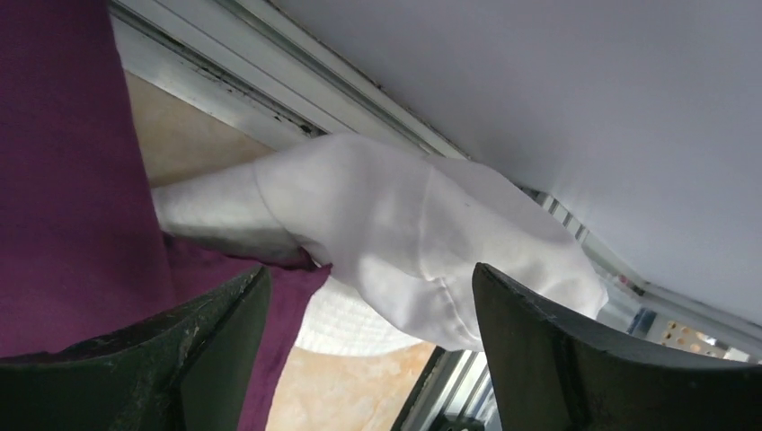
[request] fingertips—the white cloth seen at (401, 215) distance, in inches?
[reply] About 1 in straight-line.
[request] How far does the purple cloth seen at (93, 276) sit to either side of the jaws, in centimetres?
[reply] From here, 11 cm left.
